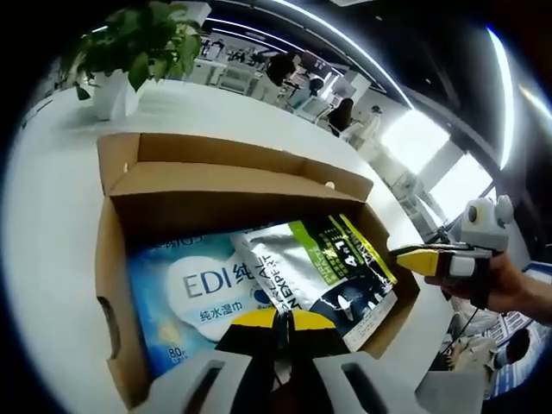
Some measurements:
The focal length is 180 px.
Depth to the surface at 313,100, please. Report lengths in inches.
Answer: 76.1in.
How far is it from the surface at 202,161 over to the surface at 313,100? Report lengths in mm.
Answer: 2328mm.
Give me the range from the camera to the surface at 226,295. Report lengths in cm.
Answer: 12.2cm.
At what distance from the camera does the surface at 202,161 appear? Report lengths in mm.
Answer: 229mm.
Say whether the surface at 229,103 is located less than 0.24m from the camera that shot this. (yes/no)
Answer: No.
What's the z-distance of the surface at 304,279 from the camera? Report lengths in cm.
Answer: 13.5cm.
